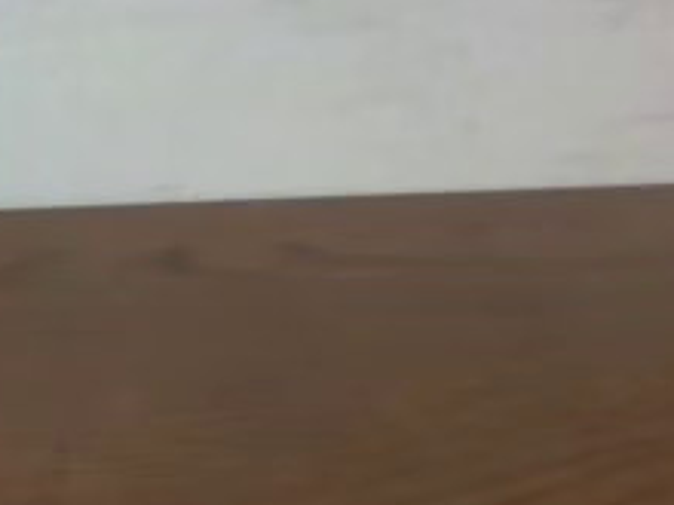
distance from camera to the spot at (402, 16) (millimetres)	603
distance from camera to the spot at (445, 38) (millimetres)	616
distance from camera to the spot at (191, 359) (millimetres)	457
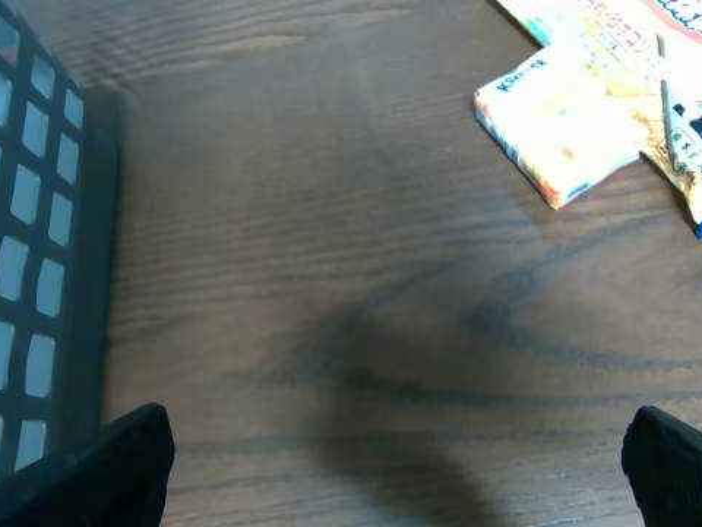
distance from camera to the spot at (454, 65) (millimetres)	282
distance from camera to the spot at (201, 435) (millimetres)	239
distance from camera to the spot at (160, 98) (millimetres)	330
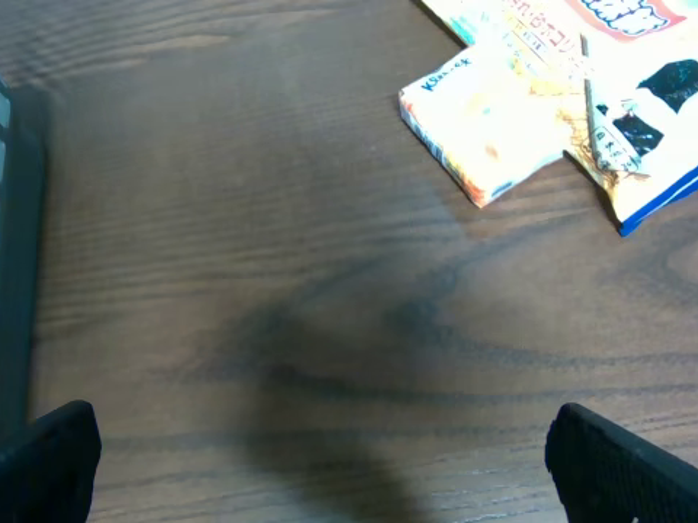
distance from camera to the spot at (585, 96) (millimetres)	231
distance from camera to the spot at (153, 179) (millimetres)	277
distance from camera to the spot at (658, 188) (millimetres)	228
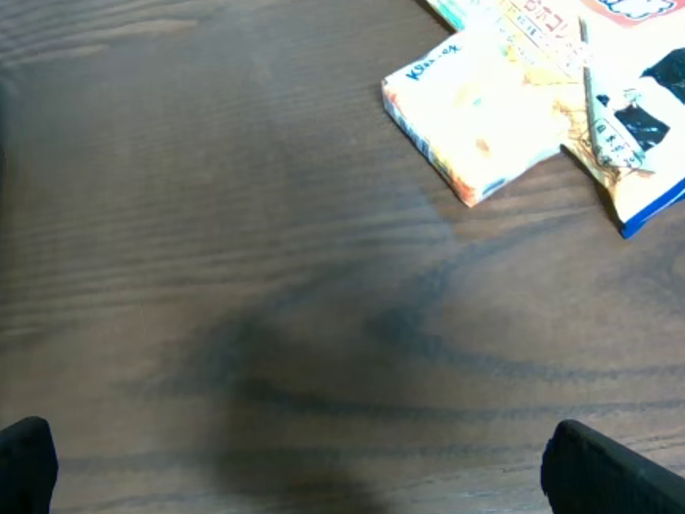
distance from camera to the spot at (366, 287) (millimetres)	240
distance from camera to the spot at (106, 337) (millimetres)	240
distance from camera to the spot at (279, 89) (millimetres)	286
